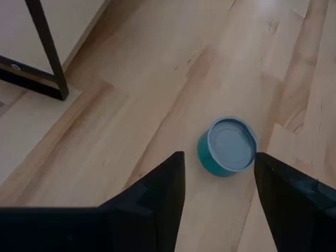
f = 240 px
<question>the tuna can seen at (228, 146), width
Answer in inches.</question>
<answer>About 2.8 inches</answer>
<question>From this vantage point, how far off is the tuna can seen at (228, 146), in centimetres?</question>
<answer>About 27.3 centimetres</answer>
